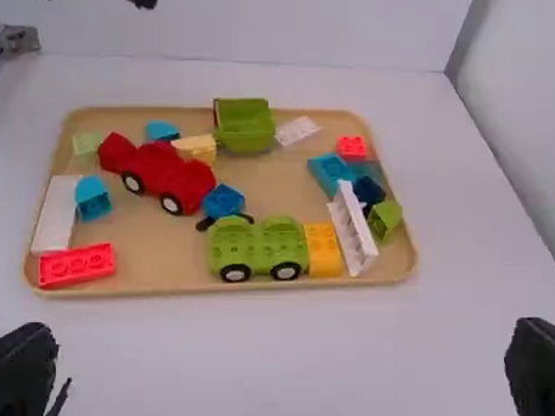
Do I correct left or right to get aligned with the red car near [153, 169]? left
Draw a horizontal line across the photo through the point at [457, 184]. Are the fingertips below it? yes
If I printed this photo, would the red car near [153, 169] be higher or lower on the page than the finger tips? higher
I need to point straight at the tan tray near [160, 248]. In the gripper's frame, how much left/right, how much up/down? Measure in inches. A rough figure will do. left by 5 inches, then down by 8 inches
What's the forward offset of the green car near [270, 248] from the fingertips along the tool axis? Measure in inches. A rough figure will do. 12 inches
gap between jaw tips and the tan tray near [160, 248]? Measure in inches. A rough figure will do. 16 inches
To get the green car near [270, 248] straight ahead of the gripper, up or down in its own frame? down
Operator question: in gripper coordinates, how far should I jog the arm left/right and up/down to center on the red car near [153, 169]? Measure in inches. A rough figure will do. left by 5 inches, then down by 6 inches
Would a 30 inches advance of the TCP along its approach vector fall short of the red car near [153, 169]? no
